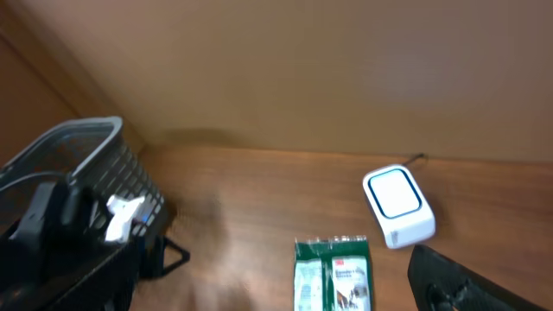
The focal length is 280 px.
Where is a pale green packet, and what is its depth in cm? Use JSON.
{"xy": [333, 273], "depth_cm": 50.0}
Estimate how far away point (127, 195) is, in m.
0.62
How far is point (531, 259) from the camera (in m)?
0.43
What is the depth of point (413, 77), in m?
0.50
